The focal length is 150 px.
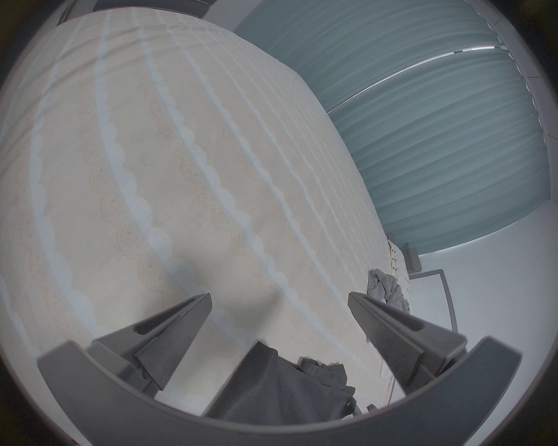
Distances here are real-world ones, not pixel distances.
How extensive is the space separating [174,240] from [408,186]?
5.264ft

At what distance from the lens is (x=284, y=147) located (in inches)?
10.58

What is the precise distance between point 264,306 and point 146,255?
119 millimetres

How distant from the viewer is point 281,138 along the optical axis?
0.892ft

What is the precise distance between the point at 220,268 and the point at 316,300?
155 millimetres

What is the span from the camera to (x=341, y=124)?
1115 mm

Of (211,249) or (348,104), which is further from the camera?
(348,104)

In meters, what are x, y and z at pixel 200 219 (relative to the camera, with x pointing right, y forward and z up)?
(-0.069, 0.126, 0.004)

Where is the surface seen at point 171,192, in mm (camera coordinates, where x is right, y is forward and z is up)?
(-91, 113, 27)

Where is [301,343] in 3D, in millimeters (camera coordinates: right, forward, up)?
(31, 163, -157)

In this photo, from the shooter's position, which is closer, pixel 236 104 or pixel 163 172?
pixel 163 172

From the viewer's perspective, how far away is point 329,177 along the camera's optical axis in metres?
0.400

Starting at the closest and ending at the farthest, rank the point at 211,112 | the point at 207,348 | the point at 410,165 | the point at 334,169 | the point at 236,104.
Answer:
the point at 207,348
the point at 211,112
the point at 236,104
the point at 334,169
the point at 410,165

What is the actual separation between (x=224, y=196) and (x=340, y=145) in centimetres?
82.1

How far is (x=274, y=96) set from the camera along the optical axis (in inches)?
12.60

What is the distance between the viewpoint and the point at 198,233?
0.121 meters

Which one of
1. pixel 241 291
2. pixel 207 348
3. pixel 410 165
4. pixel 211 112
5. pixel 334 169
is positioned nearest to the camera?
pixel 207 348

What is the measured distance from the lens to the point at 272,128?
25.8cm

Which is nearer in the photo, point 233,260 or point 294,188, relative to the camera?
point 233,260

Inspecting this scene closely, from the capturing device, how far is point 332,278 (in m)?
0.258

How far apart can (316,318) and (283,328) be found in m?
0.070

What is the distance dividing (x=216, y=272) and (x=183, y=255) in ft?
0.104

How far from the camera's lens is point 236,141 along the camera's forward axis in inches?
7.18
